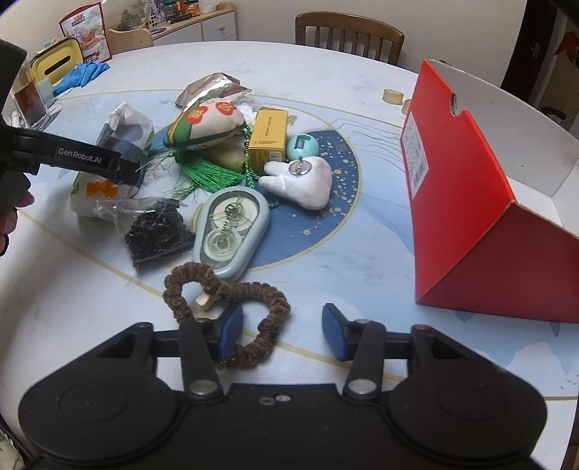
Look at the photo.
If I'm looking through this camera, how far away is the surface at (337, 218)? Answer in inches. 8.5 in
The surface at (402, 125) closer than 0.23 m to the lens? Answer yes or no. no
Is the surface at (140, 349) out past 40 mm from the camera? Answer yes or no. yes
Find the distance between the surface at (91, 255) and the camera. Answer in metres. 0.192 m
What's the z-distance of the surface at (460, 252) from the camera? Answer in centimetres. 12.4 cm
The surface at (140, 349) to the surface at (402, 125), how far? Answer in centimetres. 36.5 cm
